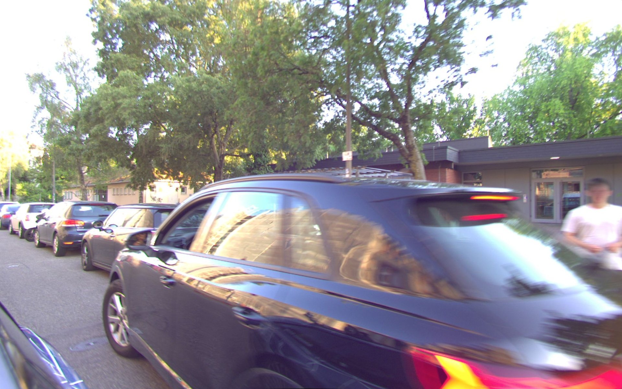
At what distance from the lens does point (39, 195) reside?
53.4 metres

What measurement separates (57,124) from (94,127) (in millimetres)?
13588

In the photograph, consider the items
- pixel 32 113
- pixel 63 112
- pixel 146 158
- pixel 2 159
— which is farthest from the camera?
pixel 2 159

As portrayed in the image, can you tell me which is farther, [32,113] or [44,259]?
[32,113]

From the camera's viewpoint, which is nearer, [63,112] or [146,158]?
[146,158]

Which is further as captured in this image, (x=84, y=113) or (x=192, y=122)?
(x=84, y=113)

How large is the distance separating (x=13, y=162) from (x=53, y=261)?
71144 mm

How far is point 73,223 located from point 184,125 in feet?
18.5

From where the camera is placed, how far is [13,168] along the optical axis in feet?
194

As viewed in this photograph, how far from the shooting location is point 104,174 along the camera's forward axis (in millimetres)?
30834

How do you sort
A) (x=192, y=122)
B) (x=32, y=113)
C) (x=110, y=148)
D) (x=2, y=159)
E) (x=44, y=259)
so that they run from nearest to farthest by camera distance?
(x=44, y=259) < (x=192, y=122) < (x=110, y=148) < (x=32, y=113) < (x=2, y=159)

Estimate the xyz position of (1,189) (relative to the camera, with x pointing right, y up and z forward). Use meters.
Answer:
(-56.19, 0.71, 59.55)

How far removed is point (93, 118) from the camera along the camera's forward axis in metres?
15.8

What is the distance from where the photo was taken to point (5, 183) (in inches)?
2314

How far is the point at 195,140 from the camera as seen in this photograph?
44.0 ft

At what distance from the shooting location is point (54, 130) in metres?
24.6

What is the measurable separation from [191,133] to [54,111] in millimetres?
19567

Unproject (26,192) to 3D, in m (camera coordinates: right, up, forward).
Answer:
(-45.93, 0.22, 53.04)

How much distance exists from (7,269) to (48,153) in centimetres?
2325

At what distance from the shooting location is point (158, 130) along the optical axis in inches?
606

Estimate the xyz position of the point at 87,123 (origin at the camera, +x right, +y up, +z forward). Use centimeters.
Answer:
(-1027, 319, 1517)

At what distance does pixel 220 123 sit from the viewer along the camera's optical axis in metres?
15.1

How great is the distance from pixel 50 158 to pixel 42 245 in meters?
22.8
